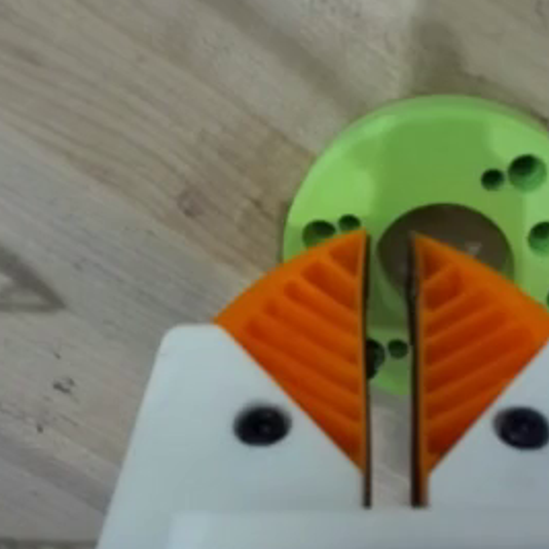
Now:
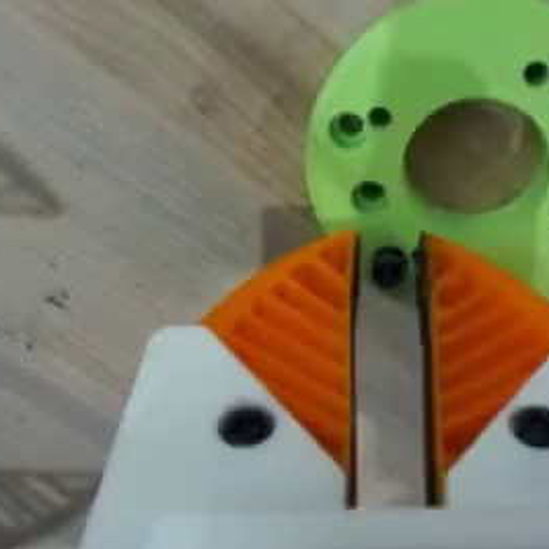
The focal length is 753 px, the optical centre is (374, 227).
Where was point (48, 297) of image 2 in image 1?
[55, 384]
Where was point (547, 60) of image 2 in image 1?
[503, 167]
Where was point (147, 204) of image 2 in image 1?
[141, 299]
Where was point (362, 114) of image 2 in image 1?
[333, 221]
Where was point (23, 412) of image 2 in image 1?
[37, 488]
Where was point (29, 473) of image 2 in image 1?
[46, 544]
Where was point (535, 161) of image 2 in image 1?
[498, 259]
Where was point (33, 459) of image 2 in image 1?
[49, 531]
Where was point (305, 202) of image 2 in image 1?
hidden
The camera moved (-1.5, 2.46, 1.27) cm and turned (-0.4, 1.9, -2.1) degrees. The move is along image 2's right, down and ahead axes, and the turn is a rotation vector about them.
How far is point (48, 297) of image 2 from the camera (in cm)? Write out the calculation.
Same point in image 1: (55, 384)
Lens distortion: small
With the camera's turn undone = (55, 384) rotated by (0.4, -1.9, 2.1) degrees = (20, 368)
Shift in y = 368 - 297 = 71 px
Pixels from centre = 368 - 227 = 141 px
Depth = (focal length × move down - pixels from centre × move ahead) / shift = (753 × 2.46 - 141 × 1.27) / 71 = (1852.38 - 179.07) / 71 = 1673.31 / 71 = 23.6 cm
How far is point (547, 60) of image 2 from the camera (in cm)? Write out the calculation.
Same point in image 1: (503, 167)
Lens distortion: small
With the camera's turn undone = (503, 167) rotated by (0.4, -1.9, 2.1) degrees = (480, 166)
Shift in y = 166 - 60 = 106 px
Pixels from centre = 166 - 227 = -61 px
Depth = (focal length × move down - pixels from centre × move ahead) / shift = (753 × 2.46 - (-61) × 1.27) / 106 = (1852.38 - (-77.47)) / 106 = 1929.85 / 106 = 18.2 cm
